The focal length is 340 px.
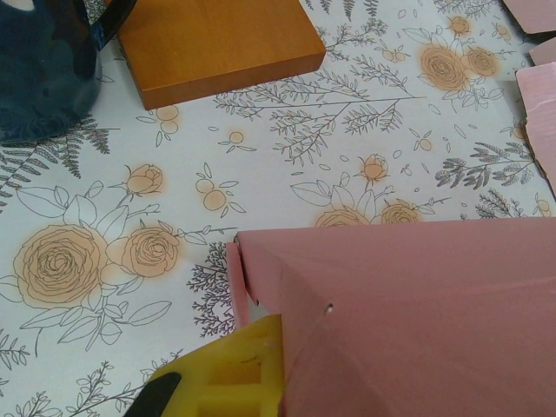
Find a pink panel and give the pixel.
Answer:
(417, 321)

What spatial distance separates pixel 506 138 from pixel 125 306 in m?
0.285

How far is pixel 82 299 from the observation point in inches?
6.28

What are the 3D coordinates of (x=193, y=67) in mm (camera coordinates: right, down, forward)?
(-50, -82, 194)

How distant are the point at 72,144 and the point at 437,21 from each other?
29.3cm

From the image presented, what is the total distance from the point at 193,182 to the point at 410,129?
0.506 ft

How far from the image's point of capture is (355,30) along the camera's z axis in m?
0.258

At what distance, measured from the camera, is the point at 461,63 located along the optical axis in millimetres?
273

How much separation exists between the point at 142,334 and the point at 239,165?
103 millimetres

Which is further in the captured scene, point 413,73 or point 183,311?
point 413,73

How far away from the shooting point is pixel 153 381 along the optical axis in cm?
6.2

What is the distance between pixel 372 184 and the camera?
21.7 cm

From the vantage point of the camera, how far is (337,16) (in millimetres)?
258

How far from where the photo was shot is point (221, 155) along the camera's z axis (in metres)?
0.200

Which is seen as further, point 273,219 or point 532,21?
point 532,21

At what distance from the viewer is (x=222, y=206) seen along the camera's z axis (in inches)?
7.47

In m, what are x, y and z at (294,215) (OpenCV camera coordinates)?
(0.008, 0.004, 0.197)
